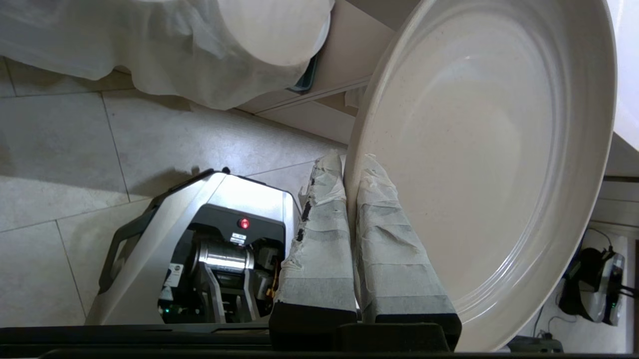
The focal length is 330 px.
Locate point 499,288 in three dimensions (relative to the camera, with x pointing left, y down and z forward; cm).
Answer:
(-10.5, 6.2, 19.1)

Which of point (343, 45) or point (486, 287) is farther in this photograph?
point (343, 45)

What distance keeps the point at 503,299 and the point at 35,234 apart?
108.8cm

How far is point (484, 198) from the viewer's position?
18.3 cm

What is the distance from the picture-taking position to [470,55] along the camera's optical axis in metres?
0.159

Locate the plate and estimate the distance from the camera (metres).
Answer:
(479, 165), 0.177 metres

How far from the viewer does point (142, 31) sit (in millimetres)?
565

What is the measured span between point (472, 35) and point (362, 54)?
18.86 inches

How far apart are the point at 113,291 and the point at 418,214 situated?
2.710 ft

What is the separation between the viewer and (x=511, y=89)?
17.3 centimetres

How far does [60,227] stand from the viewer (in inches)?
34.48

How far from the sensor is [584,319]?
2.691 meters

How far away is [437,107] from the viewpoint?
16.0 cm

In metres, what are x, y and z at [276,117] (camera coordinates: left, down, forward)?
(0.144, -0.216, 1.053)

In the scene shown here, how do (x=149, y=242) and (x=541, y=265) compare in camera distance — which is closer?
(x=541, y=265)

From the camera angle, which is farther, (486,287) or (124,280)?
(124,280)

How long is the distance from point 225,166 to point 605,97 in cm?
103.6

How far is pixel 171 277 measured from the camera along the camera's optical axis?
0.831 metres
